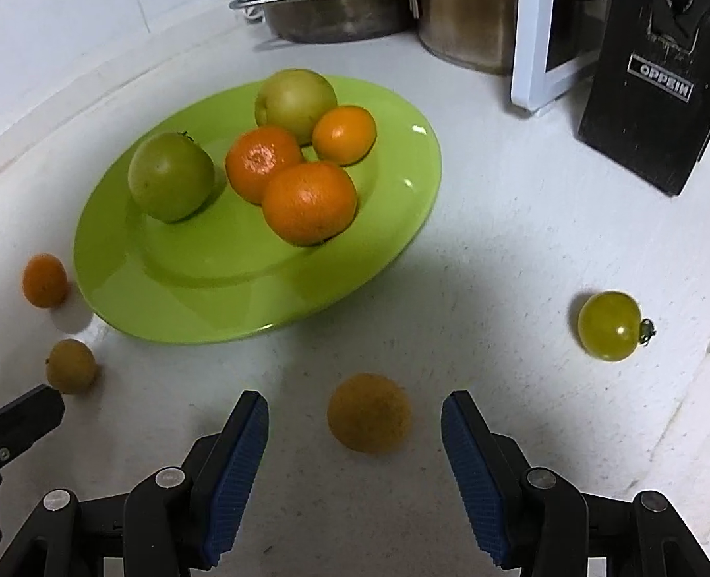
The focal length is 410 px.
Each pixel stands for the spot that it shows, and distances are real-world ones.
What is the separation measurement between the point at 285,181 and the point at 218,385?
0.092 meters

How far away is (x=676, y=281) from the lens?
0.533ft

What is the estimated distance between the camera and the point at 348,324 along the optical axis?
0.172 m

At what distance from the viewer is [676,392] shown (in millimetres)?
132

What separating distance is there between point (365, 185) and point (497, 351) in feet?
0.354

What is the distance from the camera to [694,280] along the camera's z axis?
16.1 cm

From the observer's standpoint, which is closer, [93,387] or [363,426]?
[363,426]

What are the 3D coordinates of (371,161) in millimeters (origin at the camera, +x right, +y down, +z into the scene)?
(9, -70, 218)

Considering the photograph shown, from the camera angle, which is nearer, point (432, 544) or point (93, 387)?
point (432, 544)

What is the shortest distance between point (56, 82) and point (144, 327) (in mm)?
408

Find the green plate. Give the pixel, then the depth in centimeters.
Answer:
(190,311), 16.6 centimeters

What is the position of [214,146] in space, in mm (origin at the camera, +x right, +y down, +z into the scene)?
(-97, -98, 257)

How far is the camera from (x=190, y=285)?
0.184 metres

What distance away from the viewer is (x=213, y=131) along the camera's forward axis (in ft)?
0.870

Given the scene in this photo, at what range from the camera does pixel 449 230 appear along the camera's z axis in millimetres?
197

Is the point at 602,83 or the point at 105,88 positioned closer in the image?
the point at 602,83

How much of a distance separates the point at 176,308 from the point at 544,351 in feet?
0.524

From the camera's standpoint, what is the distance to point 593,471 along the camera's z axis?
0.401 feet
